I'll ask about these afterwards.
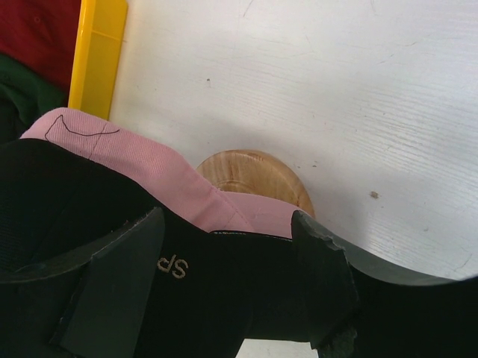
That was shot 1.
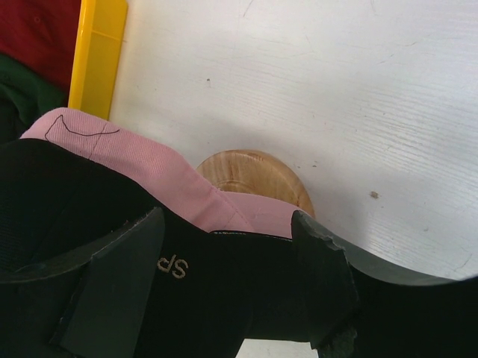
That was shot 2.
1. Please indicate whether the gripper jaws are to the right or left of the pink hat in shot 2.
right
